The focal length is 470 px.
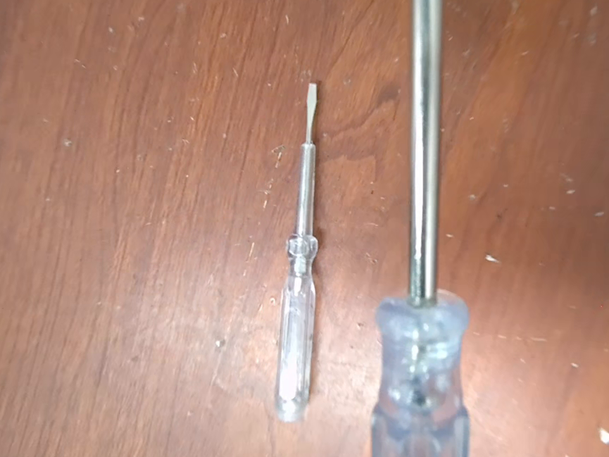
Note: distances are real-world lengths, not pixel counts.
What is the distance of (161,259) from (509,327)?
0.151 metres

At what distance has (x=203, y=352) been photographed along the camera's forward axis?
0.221 m

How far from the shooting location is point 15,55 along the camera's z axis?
23.7cm

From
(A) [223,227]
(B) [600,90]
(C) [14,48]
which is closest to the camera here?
(B) [600,90]

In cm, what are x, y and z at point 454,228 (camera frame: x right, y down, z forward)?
(6.3, 0.0, 19.1)

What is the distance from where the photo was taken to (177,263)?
222 millimetres

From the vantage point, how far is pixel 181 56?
21.8 cm

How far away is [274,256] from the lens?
0.212m

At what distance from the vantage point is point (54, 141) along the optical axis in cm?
23.5

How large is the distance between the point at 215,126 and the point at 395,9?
0.088 meters

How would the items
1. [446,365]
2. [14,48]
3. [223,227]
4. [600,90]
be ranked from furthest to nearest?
1. [14,48]
2. [223,227]
3. [600,90]
4. [446,365]

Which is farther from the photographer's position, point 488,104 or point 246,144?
point 246,144

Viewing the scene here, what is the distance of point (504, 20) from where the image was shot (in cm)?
18.1

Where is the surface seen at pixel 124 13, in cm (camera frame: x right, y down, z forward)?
(-7.0, -8.4, 22.4)

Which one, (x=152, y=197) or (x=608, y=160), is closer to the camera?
(x=608, y=160)

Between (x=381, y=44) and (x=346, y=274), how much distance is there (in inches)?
3.59

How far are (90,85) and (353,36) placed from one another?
112 mm

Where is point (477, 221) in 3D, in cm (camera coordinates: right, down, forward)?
(7.3, -0.3, 18.8)

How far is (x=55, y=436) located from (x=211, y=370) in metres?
0.076

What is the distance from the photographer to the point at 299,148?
206 millimetres

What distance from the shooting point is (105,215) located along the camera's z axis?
230 millimetres

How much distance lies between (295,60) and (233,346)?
11.7cm

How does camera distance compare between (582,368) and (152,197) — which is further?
(152,197)
